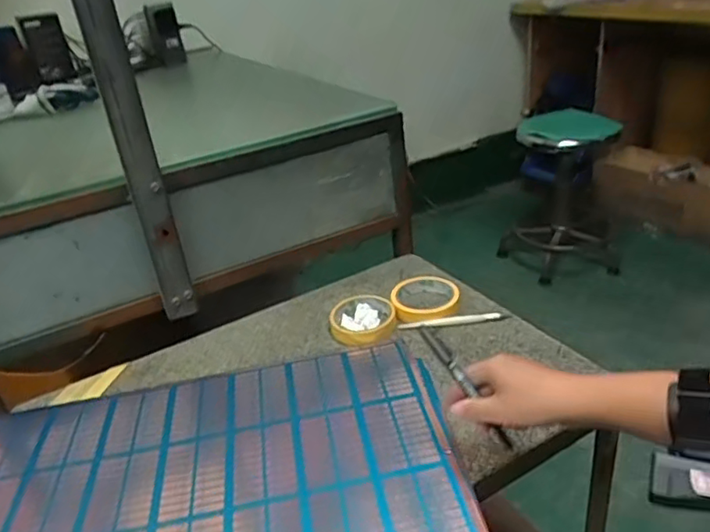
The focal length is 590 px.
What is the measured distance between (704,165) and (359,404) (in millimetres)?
2096

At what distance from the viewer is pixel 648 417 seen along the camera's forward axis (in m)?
0.444

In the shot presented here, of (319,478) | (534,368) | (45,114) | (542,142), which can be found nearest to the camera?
(534,368)

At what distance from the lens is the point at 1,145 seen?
3.475 ft

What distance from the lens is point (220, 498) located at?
564 millimetres

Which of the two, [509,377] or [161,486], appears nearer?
[509,377]

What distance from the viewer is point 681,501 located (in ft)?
1.348

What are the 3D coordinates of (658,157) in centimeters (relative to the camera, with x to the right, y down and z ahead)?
(118.8, -42.3, 230.2)

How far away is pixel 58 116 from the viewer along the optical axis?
102.1 centimetres

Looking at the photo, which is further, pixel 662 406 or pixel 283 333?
pixel 283 333

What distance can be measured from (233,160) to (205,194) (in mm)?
60

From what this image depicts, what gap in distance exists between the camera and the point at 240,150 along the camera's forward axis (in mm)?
767

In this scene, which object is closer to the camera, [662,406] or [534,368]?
[662,406]

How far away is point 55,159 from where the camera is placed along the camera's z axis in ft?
3.518

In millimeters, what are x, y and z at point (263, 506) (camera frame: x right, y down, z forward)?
(-85, 224, 547)

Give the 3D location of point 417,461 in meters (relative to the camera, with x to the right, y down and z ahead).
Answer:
(0.061, 0.192, 0.578)

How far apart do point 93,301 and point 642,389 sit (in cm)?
61.9

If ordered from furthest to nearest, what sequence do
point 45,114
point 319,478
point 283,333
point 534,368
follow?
point 45,114, point 283,333, point 319,478, point 534,368

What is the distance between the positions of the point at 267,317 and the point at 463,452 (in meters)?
0.349

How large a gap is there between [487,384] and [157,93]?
1227mm

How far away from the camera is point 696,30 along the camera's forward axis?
88.62 inches

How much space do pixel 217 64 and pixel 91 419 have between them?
1.010 meters

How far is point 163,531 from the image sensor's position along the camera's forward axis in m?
0.539
